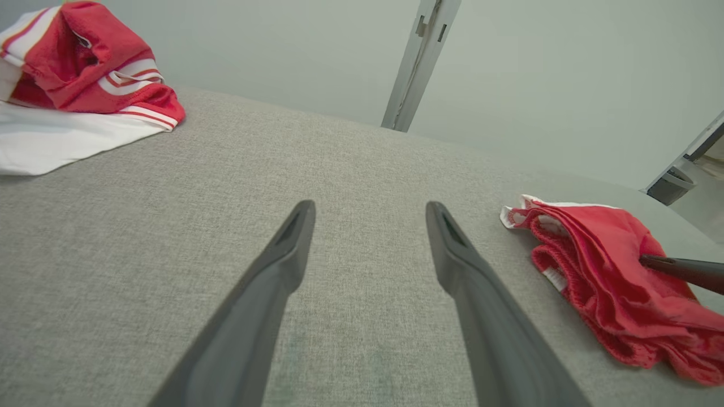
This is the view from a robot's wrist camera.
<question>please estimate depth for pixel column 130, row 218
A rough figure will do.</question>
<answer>18 centimeters</answer>
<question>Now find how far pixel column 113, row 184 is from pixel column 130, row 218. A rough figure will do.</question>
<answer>4 centimeters</answer>
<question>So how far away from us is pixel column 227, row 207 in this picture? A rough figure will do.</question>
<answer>20 centimeters</answer>
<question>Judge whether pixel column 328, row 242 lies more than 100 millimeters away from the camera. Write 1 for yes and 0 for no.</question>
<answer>1</answer>
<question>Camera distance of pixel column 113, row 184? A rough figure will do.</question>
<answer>19 centimeters</answer>
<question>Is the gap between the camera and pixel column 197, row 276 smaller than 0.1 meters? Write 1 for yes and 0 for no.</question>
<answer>0</answer>
